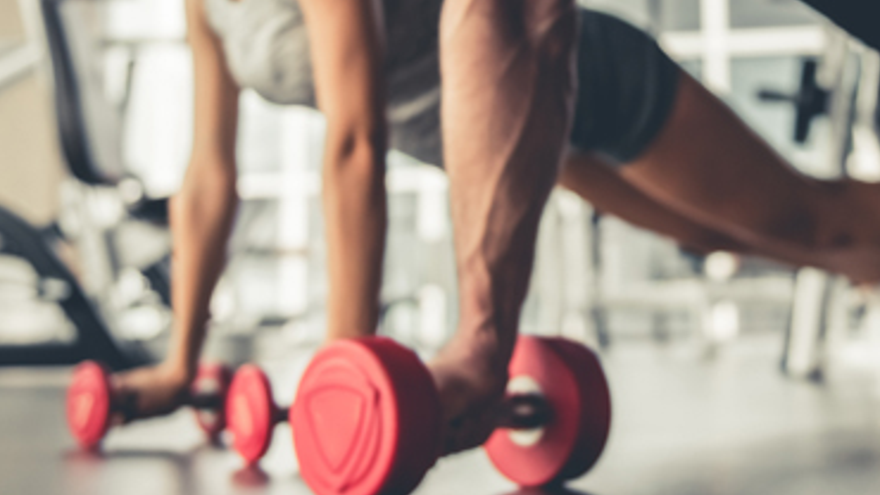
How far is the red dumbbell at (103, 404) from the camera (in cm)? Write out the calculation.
Endpoints: (66, 403), (224, 408)
Physical size ≈ 20.5 cm
Apparent size = √((224 - 66)² + (408 - 403)²) = 158 px
Focal length ≈ 1350 px
Distance = focal length · physical size / apparent size = 1350 · 20.5 / 158 = 175.2 cm
